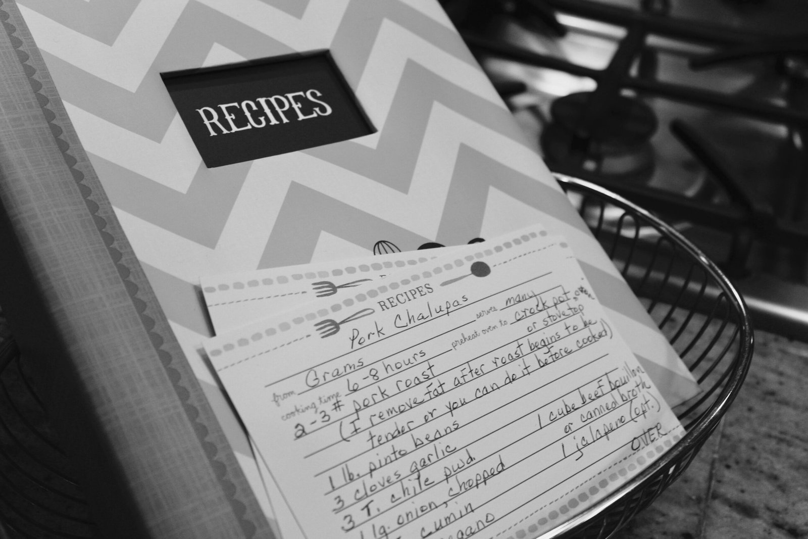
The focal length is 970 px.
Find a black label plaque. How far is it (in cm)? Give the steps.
Location: (266, 107)
Endpoints: (177, 109), (358, 104)
Size in the image = √((358 - 177)² + (109 - 104)²) = 181 px
True size ≈ 8.2 cm
Depth = focal length · true size / size in the image = 970 · 8.2 / 181 = 43.9 cm
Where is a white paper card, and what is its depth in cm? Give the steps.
Location: (297, 286)
Endpoints: (207, 305), (454, 247)
Size in the image = √((454 - 207)² + (305 - 247)²) = 254 px
True size ≈ 10.3 cm
Depth = focal length · true size / size in the image = 970 · 10.3 / 254 = 39.3 cm
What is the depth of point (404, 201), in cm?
44.0
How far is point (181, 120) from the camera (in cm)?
41.6
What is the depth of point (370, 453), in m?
0.371
